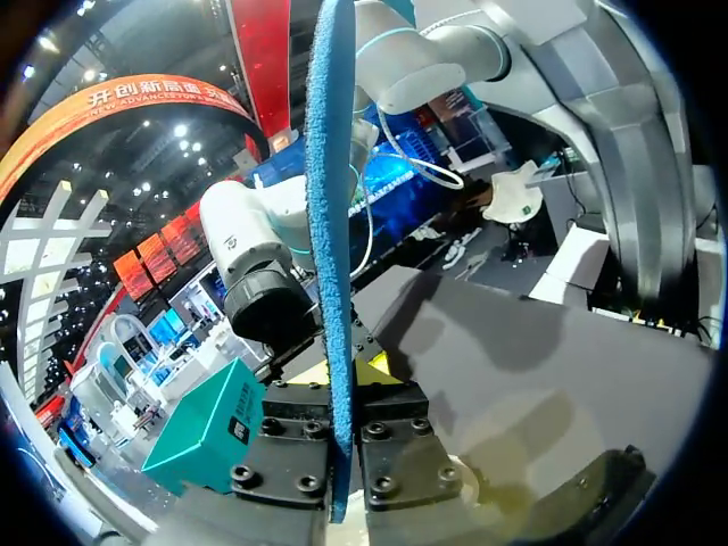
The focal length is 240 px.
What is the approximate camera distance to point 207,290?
564.5 centimetres

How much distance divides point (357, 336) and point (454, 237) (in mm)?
3022

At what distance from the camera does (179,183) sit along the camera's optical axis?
4980 mm

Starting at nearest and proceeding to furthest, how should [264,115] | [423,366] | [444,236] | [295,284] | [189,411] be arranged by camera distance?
[295,284] → [423,366] → [189,411] → [444,236] → [264,115]

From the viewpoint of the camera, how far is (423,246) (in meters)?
3.23

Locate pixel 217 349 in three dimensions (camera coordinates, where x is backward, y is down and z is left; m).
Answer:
(-4.439, 1.687, 3.004)

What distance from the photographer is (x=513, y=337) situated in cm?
30.9

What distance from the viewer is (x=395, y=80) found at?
22.2 cm

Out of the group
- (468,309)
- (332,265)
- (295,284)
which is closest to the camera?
(332,265)

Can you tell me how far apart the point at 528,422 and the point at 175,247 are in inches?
290.15

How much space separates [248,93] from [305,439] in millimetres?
6030

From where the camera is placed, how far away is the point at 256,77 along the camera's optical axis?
3.47 m

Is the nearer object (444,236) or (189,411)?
(189,411)

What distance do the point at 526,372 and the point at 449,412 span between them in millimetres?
119

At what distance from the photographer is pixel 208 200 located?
303 millimetres

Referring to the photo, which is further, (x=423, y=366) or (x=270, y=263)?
(x=423, y=366)

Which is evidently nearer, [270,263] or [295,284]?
[295,284]

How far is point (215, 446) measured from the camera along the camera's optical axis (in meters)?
0.29

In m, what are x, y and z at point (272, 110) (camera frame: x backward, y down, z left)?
(-4.811, -4.063, 2.099)

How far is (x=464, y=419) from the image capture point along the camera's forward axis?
0.25 meters

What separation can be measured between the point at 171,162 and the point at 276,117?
2977 millimetres

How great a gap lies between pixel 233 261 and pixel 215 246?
4.8 centimetres

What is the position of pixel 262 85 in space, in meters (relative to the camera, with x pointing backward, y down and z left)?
(-3.811, -4.093, 2.055)
